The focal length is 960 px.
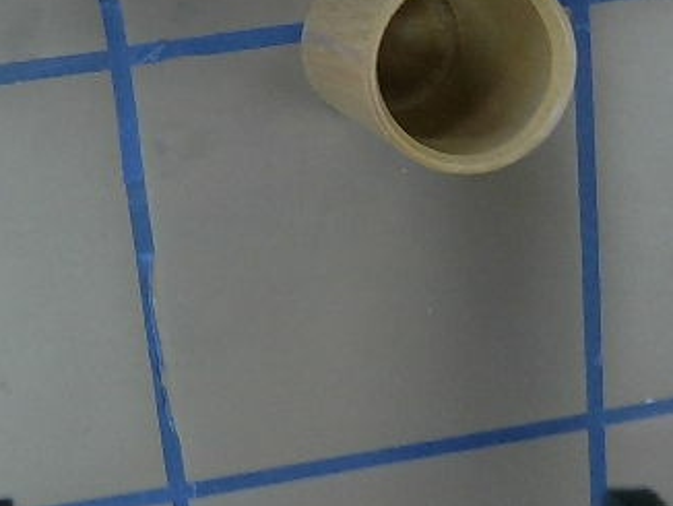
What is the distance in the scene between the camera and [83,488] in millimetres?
519

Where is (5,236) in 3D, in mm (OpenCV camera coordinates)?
(-166, -8, 470)

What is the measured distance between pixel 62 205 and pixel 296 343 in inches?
5.69

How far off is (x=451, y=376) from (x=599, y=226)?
0.115 metres

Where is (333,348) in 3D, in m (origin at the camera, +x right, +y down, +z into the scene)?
(-0.002, 0.051, 0.526)

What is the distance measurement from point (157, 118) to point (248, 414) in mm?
169

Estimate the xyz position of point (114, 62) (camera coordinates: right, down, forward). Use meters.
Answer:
(-0.108, -0.093, 0.457)

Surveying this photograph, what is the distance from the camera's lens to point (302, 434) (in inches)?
21.16

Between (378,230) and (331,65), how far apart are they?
0.122m

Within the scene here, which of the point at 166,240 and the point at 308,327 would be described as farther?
the point at 308,327

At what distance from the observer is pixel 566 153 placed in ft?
1.716

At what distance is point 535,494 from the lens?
0.580 meters

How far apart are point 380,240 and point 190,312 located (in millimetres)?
107

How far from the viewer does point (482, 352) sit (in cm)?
54.6

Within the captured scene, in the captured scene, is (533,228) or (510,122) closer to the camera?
(510,122)

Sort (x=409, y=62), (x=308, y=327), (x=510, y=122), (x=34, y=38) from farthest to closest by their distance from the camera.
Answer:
(x=308, y=327) > (x=409, y=62) > (x=34, y=38) > (x=510, y=122)

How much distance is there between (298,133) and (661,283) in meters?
0.224

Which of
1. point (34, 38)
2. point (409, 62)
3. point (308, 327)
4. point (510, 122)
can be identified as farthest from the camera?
point (308, 327)

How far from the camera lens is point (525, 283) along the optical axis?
54.0 centimetres

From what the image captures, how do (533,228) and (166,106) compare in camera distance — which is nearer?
(166,106)

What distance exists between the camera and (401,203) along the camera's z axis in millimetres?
511

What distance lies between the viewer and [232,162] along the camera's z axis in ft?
1.589

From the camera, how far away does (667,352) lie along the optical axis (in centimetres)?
57.1
